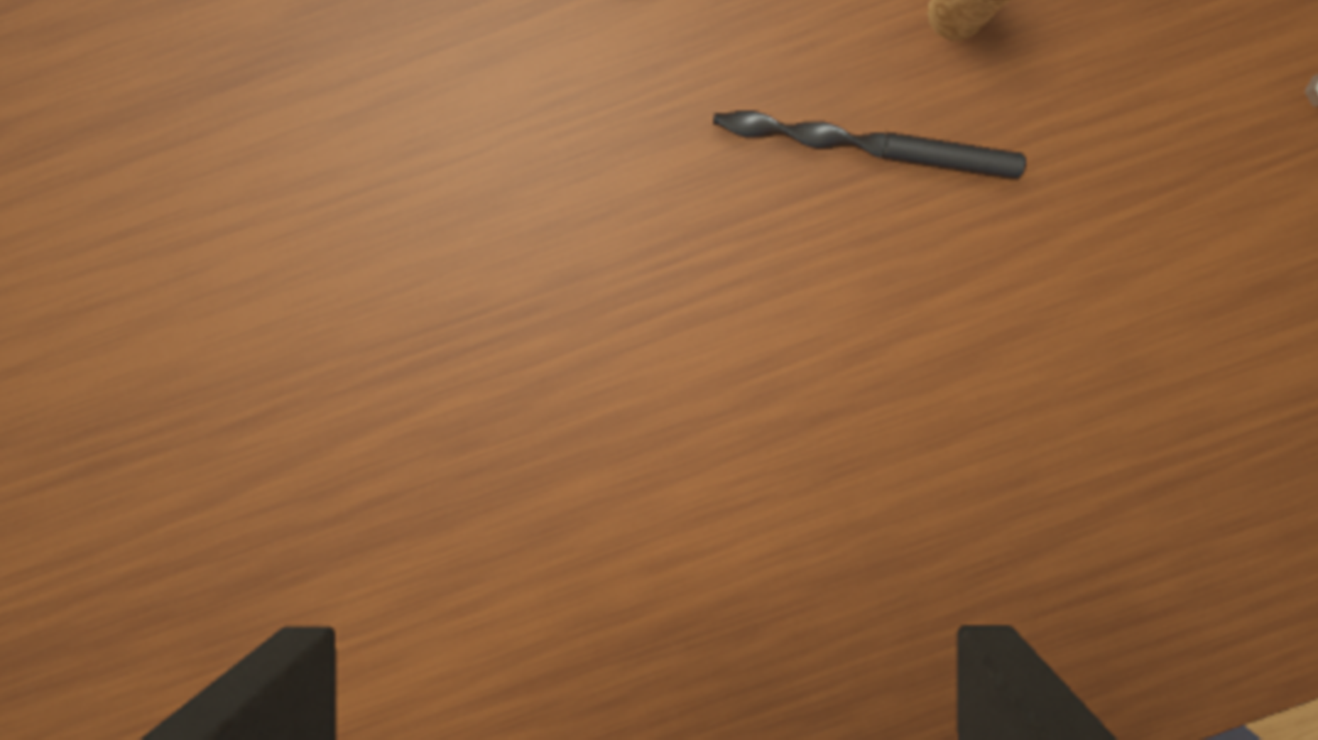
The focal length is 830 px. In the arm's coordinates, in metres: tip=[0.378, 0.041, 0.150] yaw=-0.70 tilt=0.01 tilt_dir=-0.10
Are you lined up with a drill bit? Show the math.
Drill bit: at (880, 145)
Spot straight below the gripper: (671, 511)
Gap right in the image ~ 0.066 m
Gap up in the image ~ 0.113 m
Image right, in the arm's axes = (cos(yaw), sin(yaw)) = (cos(-0.70), sin(-0.70)) = (0.765, -0.644)
Image up, in the arm's axes = (-sin(yaw), cos(yaw)) = (0.644, 0.765)
Move = gap right * image right + gap up * image up = 0.066 * (0.765, -0.644) + 0.113 * (0.644, 0.765) = (0.123, 0.044) m
Goal = tip + move = (0.378, 0.041) + (0.123, 0.044) = (0.501, 0.085) m
Distance to move = sqrt(0.123**2 + 0.044**2) = 0.131 m
Lined up (within 0.02 m)? 0.131 >= 0.02, so no
